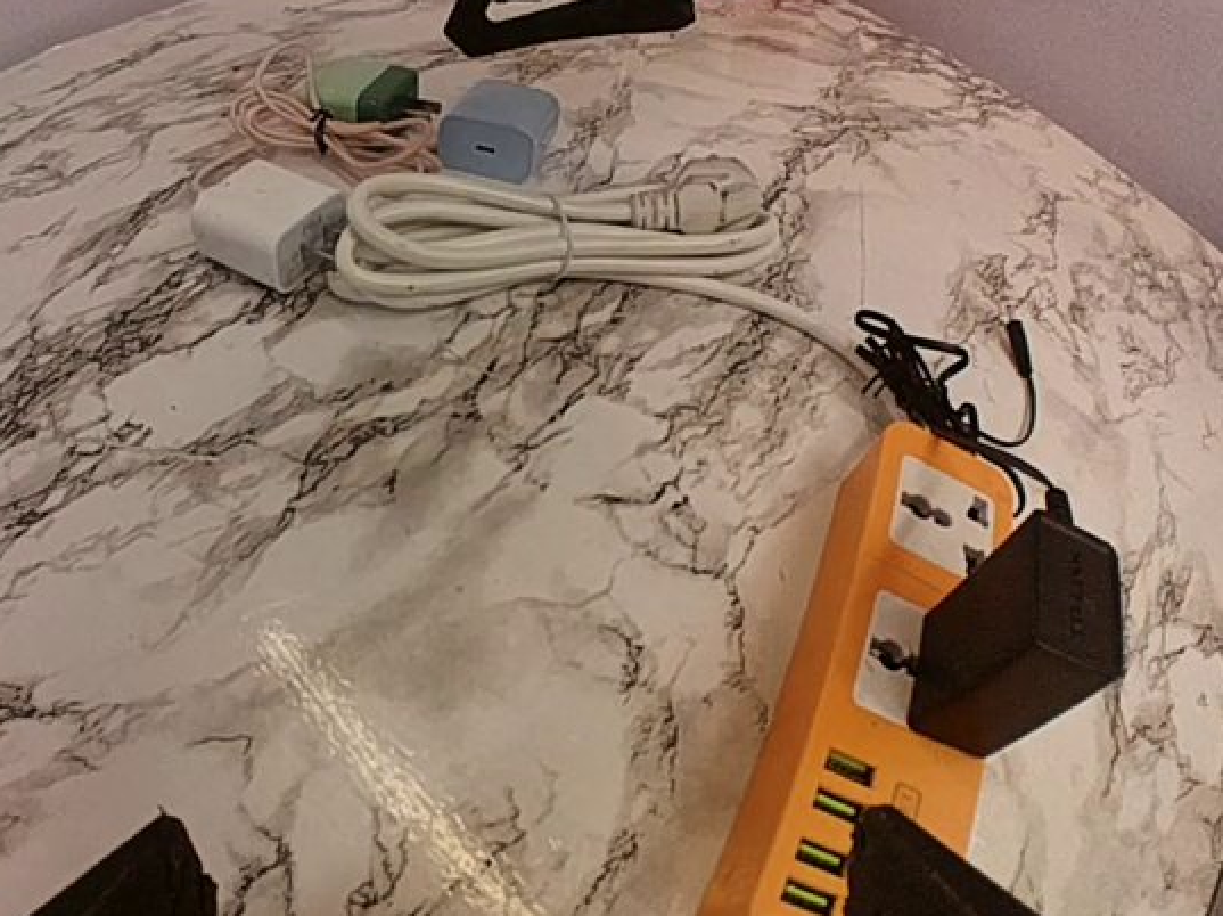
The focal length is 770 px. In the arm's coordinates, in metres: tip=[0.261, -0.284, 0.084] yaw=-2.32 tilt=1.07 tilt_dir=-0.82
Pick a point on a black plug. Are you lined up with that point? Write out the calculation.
Black plug: pixel (1028, 639)
Going straight down, the gripper lands at: (485, 905)
Gap right in the picture ≈ 0.099 m
Gap up in the picture ≈ 0.033 m
Picture right, in the arm's axes = (cos(yaw), sin(yaw)) = (cos(-2.32), sin(-2.32)) = (-0.681, -0.732)
Picture up, in the arm's axes = (-sin(yaw), cos(yaw)) = (0.732, -0.681)
Move = gap right * picture right + gap up * picture up = 0.099 * (-0.681, -0.732) + 0.033 * (0.732, -0.681) = (-0.043, -0.095) m
Goal = tip + move = (0.261, -0.284) + (-0.043, -0.095) = (0.218, -0.379) m
Length of the move = sqrt((-0.043)^2 + (-0.095)^2) = 0.104 m
Lined up (within 0.02 m)? 0.104 >= 0.02, so no
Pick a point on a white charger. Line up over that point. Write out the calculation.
White charger: pixel (267, 222)
Going straight down, the gripper lands at: (485, 905)
Gap right in the picture ≈ -0.079 m
Gap up in the picture ≈ 0.201 m
Picture right, in the arm's axes = (cos(yaw), sin(yaw)) = (cos(-2.32), sin(-2.32)) = (-0.681, -0.732)
Picture up, in the arm's axes = (-sin(yaw), cos(yaw)) = (0.732, -0.681)
Move = gap right * picture right + gap up * picture up = -0.079 * (-0.681, -0.732) + 0.201 * (0.732, -0.681) = (0.201, -0.079) m
Goal = tip + move = (0.261, -0.284) + (0.201, -0.079) = (0.462, -0.363) m
Length of the move = sqrt(0.201^2 + (-0.079)^2) = 0.216 m
Lined up already (within 0.02 m)? 0.216 >= 0.02, so no
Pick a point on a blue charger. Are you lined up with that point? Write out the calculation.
Blue charger: pixel (499, 131)
Going straight down, the gripper lands at: (485, 905)
Gap right in the picture ≈ 0.001 m
Gap up in the picture ≈ 0.274 m
Picture right, in the arm's axes = (cos(yaw), sin(yaw)) = (cos(-2.32), sin(-2.32)) = (-0.681, -0.732)
Picture up, in the arm's axes = (-sin(yaw), cos(yaw)) = (0.732, -0.681)
Move = gap right * picture right + gap up * picture up = 0.001 * (-0.681, -0.732) + 0.274 * (0.732, -0.681) = (0.200, -0.187) m
Goal = tip + move = (0.261, -0.284) + (0.200, -0.187) = (0.461, -0.471) m
Length of the move = sqrt(0.200^2 + (-0.187)^2) = 0.274 m
Lined up (within 0.02 m)? 0.274 >= 0.02, so no
